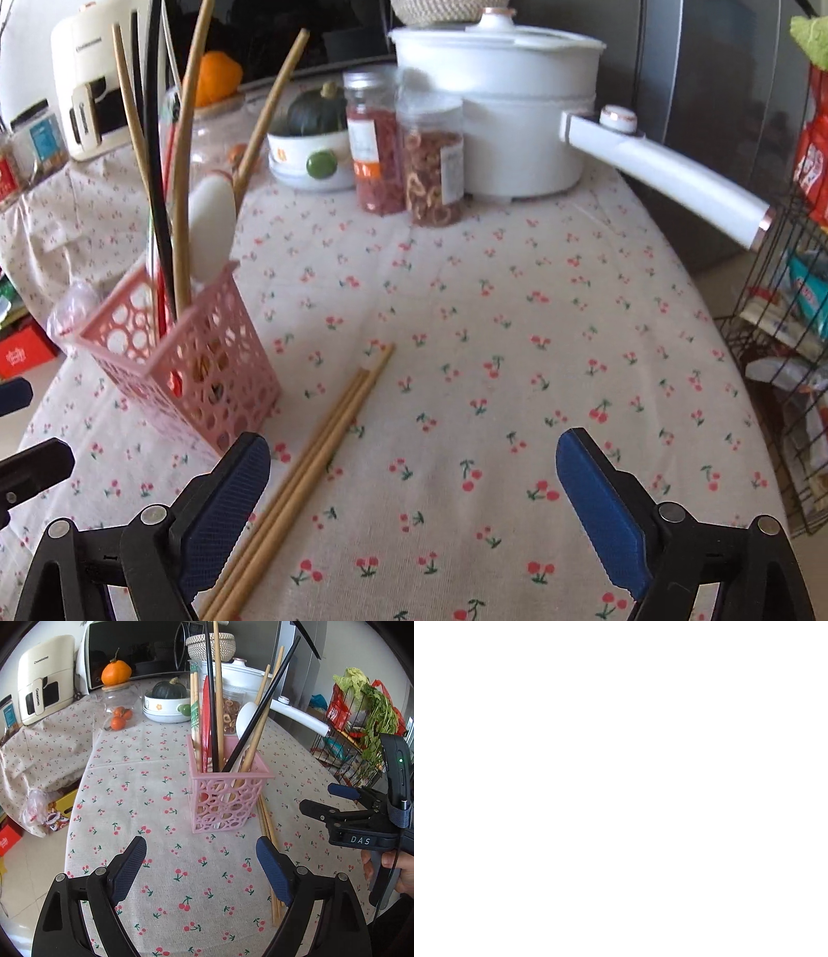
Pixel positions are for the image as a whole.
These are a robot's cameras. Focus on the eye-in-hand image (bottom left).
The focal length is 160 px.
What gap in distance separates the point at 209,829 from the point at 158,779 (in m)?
0.123

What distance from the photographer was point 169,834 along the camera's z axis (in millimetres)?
196

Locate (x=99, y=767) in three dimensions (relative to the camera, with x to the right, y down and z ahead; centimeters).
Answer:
(-20.2, -5.4, 26.0)

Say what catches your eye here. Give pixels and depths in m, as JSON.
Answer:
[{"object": "white spoon", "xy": [246, 716], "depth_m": 0.145}]

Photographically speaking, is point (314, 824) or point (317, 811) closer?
point (317, 811)

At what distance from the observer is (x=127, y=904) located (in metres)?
0.129

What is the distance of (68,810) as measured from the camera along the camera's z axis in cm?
44.5

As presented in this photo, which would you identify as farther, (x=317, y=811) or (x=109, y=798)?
(x=109, y=798)

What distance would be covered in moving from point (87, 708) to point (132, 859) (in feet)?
1.819

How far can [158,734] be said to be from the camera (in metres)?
0.353

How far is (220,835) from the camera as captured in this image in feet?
0.663

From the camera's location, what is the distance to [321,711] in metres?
1.725

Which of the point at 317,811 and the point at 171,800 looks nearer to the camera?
the point at 317,811

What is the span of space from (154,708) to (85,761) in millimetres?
328

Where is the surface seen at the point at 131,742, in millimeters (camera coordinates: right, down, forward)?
(-161, -121, 323)

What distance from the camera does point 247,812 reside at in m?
0.181

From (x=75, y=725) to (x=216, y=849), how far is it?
22.57 inches

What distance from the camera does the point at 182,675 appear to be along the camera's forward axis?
54.4 centimetres
